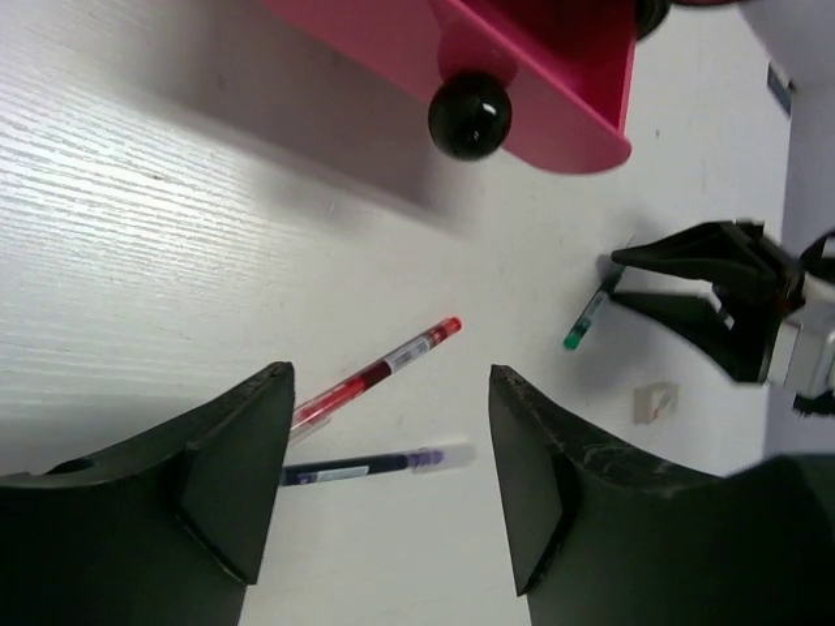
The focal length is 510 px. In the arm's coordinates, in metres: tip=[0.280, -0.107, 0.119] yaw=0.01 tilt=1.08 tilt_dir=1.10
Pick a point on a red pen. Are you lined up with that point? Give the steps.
Red pen: at (311, 416)
Where the gripper would land if lowered vertically: (240, 356)
Offset right in the picture ≈ 0.036 m
Offset up in the picture ≈ -0.030 m
Picture right, in the arm's axes = (cos(yaw), sin(yaw)) = (cos(0.01), sin(0.01)) = (1.000, 0.010)
Picture up, in the arm's axes = (-sin(yaw), cos(yaw)) = (-0.010, 1.000)
Move = offset right × picture right + offset up × picture up = 0.036 × (1.000, 0.010) + (-0.030) × (-0.010, 1.000) = (0.036, -0.030) m
Goal = tip + move = (0.280, -0.107) + (0.036, -0.030) = (0.316, -0.137) m
Distance to move = √(0.036² + (-0.030)²) = 0.047 m
Lined up (within 0.02 m)? 0.047 ≥ 0.02, so no
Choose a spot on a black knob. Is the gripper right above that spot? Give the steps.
Black knob: at (471, 111)
Where the gripper would land if lowered vertically: (240, 356)
Offset right in the picture ≈ 0.039 m
Offset up in the picture ≈ 0.090 m
Picture right, in the arm's axes = (cos(yaw), sin(yaw)) = (cos(0.01), sin(0.01)) = (1.000, 0.010)
Picture up, in the arm's axes = (-sin(yaw), cos(yaw)) = (-0.010, 1.000)
Move = offset right × picture right + offset up × picture up = 0.039 × (1.000, 0.010) + 0.090 × (-0.010, 1.000) = (0.038, 0.090) m
Goal = tip + move = (0.280, -0.107) + (0.038, 0.090) = (0.318, -0.017) m
Distance to move = √(0.038² + 0.090²) = 0.098 m
Lined up (within 0.02 m)? 0.098 ≥ 0.02, so no
